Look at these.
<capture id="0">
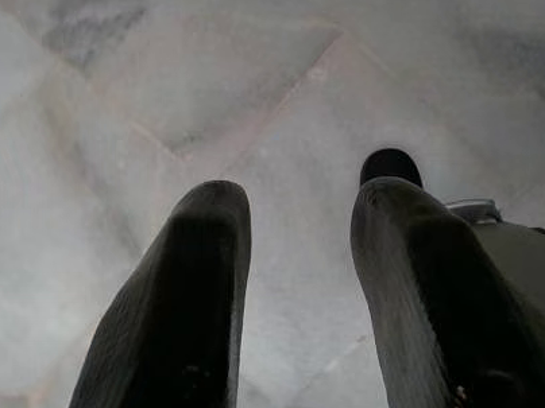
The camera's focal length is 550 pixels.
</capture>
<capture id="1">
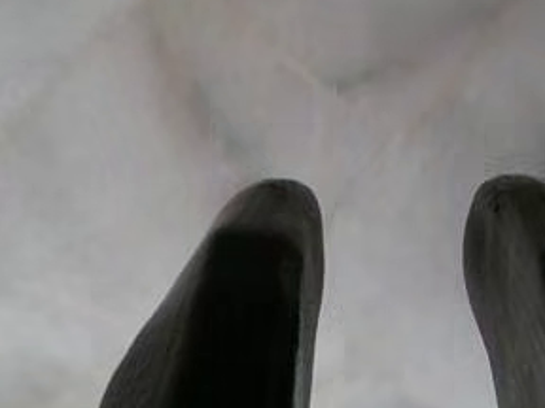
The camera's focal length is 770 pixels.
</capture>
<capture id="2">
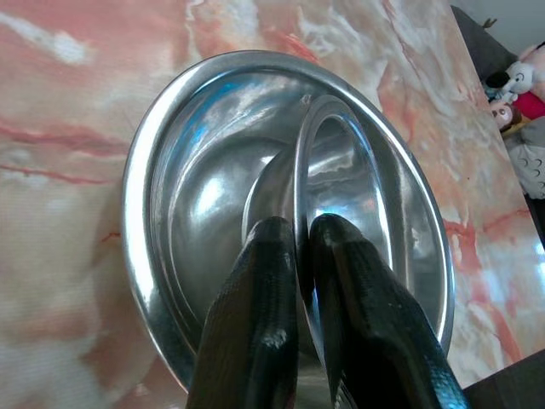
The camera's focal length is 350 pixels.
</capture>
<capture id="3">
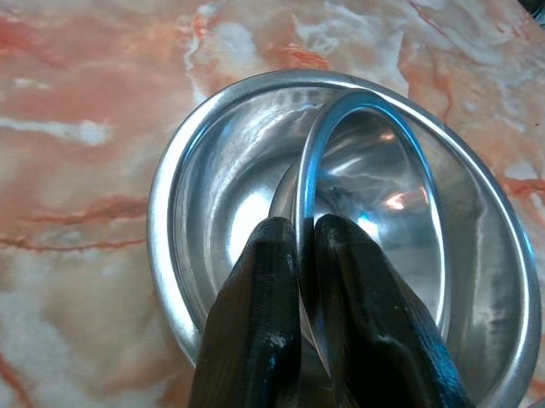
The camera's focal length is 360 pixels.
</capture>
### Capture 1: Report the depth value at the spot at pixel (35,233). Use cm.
73.2 cm.

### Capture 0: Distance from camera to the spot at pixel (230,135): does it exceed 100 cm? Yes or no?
No.

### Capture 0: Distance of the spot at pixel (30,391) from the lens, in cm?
73.0 cm.

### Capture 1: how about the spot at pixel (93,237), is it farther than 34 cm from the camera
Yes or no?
Yes.

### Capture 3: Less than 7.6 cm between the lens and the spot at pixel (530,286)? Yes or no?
No.

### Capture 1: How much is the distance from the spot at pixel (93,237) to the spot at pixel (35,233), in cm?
5.8 cm.

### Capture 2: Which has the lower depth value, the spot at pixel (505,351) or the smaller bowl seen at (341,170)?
The smaller bowl seen at (341,170).

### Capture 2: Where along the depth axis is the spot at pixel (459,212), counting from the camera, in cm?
30.8 cm.

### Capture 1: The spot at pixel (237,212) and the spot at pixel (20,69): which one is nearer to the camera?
The spot at pixel (237,212).

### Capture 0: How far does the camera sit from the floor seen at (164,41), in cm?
66.3 cm.

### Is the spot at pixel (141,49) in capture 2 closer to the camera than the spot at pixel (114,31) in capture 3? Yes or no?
Yes.

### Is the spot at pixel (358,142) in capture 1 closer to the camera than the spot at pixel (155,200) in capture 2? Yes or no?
No.

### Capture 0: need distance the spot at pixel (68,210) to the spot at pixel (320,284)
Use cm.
33.4 cm.

